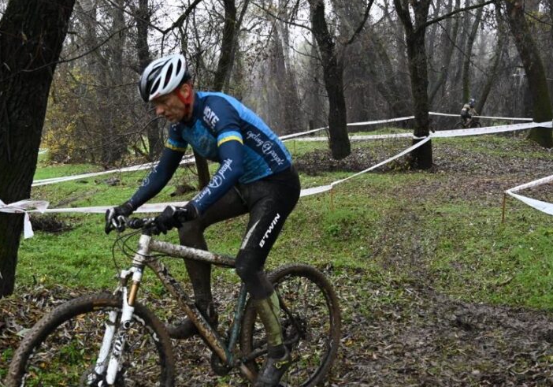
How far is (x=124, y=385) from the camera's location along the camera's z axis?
12.2 feet

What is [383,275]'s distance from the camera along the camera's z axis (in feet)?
25.7

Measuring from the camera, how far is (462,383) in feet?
15.0

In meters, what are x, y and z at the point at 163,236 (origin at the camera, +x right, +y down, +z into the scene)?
(-1.71, 0.66, 9.62)

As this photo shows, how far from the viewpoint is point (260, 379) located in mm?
4448

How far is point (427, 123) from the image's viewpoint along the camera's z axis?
608 inches

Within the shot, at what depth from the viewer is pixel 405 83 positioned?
34.5m

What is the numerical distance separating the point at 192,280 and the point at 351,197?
7873 mm

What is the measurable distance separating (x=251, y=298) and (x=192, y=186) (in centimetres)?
939

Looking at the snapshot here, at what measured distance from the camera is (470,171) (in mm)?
15610

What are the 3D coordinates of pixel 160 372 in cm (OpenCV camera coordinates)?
(-72, 111, 394)

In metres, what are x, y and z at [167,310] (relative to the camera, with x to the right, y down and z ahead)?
(-1.09, 1.16, 6.33)

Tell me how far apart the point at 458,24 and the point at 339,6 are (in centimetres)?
1349

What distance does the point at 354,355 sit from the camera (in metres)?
5.47

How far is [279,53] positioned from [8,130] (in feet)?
42.2

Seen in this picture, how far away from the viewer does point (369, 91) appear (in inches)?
1441

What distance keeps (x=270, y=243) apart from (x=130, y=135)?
24.1 ft

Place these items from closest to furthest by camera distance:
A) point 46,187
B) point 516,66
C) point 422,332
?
point 422,332 → point 46,187 → point 516,66

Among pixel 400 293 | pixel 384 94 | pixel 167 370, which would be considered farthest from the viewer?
pixel 384 94

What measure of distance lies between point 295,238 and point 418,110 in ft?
22.2

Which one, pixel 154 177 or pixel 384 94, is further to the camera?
pixel 384 94

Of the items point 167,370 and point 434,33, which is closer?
point 167,370

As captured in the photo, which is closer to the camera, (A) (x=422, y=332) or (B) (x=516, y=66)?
(A) (x=422, y=332)
